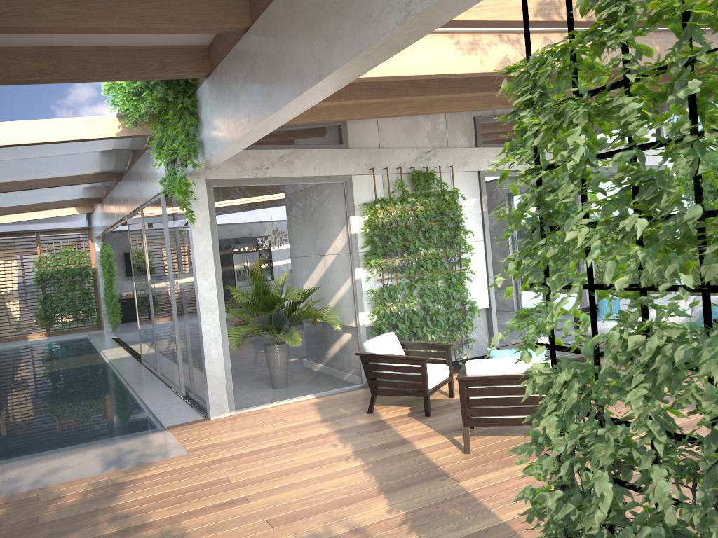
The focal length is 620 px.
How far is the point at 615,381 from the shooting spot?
1.95 meters

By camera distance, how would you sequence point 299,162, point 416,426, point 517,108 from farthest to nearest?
1. point 299,162
2. point 416,426
3. point 517,108

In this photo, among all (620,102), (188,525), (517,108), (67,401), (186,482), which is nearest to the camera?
(620,102)

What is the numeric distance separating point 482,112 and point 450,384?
13.1 ft

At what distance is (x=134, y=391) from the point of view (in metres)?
9.01

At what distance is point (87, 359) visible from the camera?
43.3 feet

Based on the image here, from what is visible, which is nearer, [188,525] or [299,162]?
[188,525]

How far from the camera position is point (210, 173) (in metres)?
6.90

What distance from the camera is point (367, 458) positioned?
16.9 ft

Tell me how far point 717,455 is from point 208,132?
16.5 feet

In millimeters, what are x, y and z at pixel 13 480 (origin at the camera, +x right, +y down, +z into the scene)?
(-3012, 1850, 5423)

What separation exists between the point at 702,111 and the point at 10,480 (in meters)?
5.92

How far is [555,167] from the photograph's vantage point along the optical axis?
2166 millimetres

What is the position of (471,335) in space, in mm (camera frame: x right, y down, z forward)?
(1564, 921, 8640)

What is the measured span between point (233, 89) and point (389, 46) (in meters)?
2.31

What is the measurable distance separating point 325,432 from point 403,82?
11.9 ft

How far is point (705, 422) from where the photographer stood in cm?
167

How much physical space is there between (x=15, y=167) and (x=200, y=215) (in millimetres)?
4580

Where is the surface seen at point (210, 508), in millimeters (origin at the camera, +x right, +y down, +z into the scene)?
(-1053, 1701, 4416)

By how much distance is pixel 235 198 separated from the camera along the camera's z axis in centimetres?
708

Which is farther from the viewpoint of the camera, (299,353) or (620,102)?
(299,353)

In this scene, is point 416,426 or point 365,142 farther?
point 365,142

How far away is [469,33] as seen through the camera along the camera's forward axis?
577 centimetres
